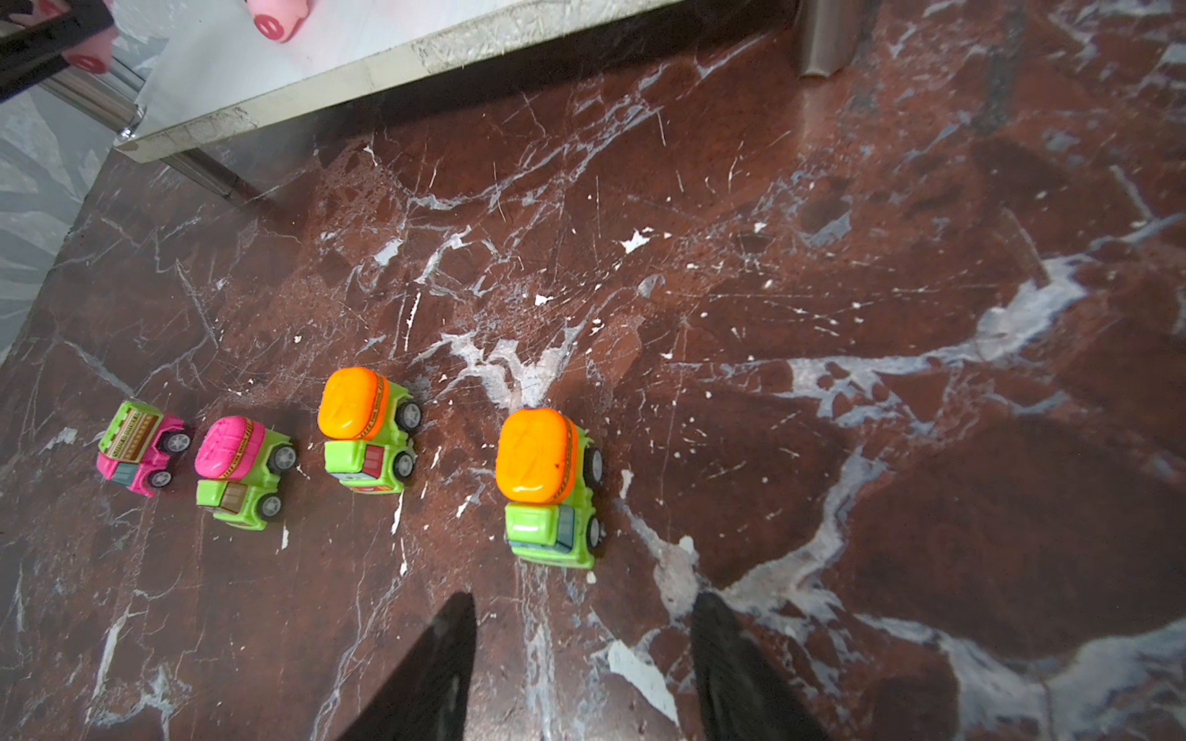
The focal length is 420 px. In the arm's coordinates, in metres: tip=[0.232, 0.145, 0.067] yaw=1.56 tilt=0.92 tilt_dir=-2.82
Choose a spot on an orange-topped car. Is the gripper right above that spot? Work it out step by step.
Orange-topped car: pixel (368, 415)
Going straight down, the gripper lands at: (641, 591)
Error right in the picture ≈ -0.107 m
Error up in the picture ≈ 0.064 m
Picture right, in the arm's axes = (cos(yaw), sin(yaw)) = (cos(1.56), sin(1.56)) = (0.011, 1.000)
Picture up, in the arm's axes = (-sin(yaw), cos(yaw)) = (-1.000, 0.011)
Move = error right * picture right + error up * picture up = -0.107 * (0.011, 1.000) + 0.064 * (-1.000, 0.011) = (-0.065, -0.106) m
Target = tip + move = (0.232, 0.145) + (-0.065, -0.106) = (0.167, 0.039) m
Length of the move = sqrt((-0.065)^2 + (-0.106)^2) = 0.124 m
Lined up (within 0.02 m)? 0.124 >= 0.02, so no
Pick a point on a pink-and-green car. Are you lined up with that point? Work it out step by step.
Pink-and-green car: pixel (244, 454)
Going straight down, the gripper lands at: (641, 591)
Error right in the picture ≈ -0.192 m
Error up in the picture ≈ 0.057 m
Picture right, in the arm's axes = (cos(yaw), sin(yaw)) = (cos(1.56), sin(1.56)) = (0.011, 1.000)
Picture up, in the arm's axes = (-sin(yaw), cos(yaw)) = (-1.000, 0.011)
Move = error right * picture right + error up * picture up = -0.192 * (0.011, 1.000) + 0.057 * (-1.000, 0.011) = (-0.059, -0.191) m
Target = tip + move = (0.232, 0.145) + (-0.059, -0.191) = (0.173, -0.046) m
Length of the move = sqrt((-0.059)^2 + (-0.191)^2) = 0.200 m
Lined up (within 0.02 m)? 0.200 >= 0.02, so no
